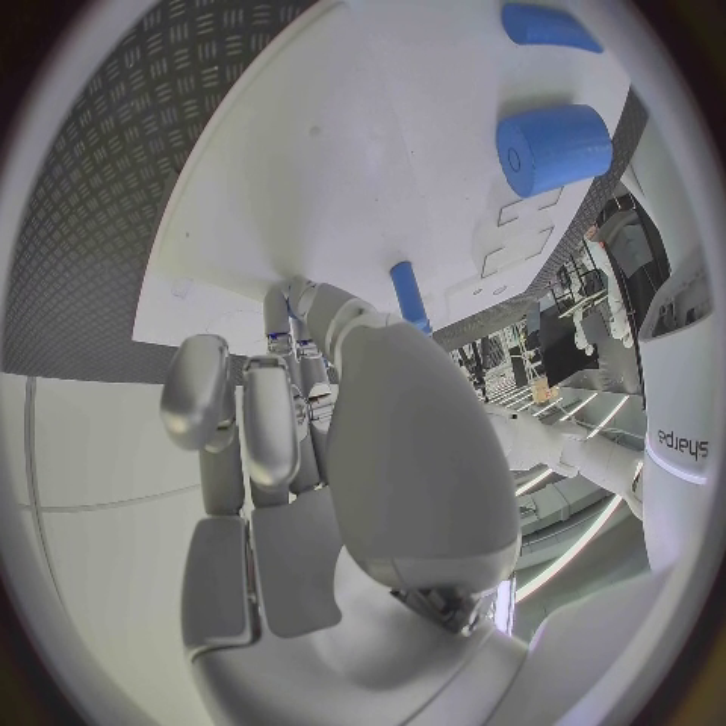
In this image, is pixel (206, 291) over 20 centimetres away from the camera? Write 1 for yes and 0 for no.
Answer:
0
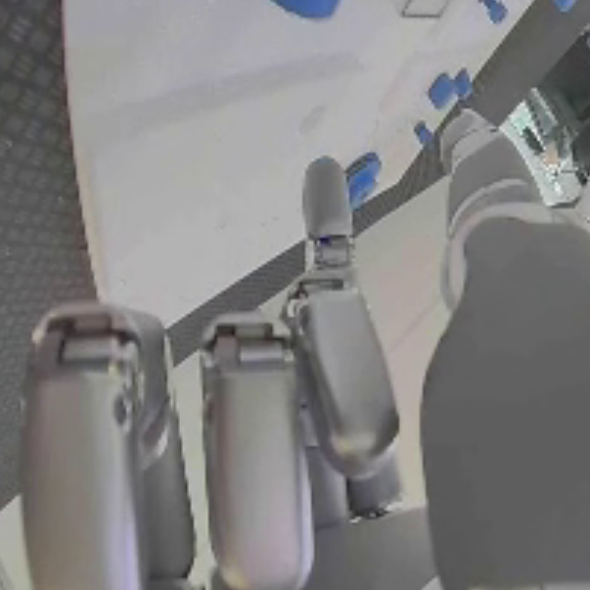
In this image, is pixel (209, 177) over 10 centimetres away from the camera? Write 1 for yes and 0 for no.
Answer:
1
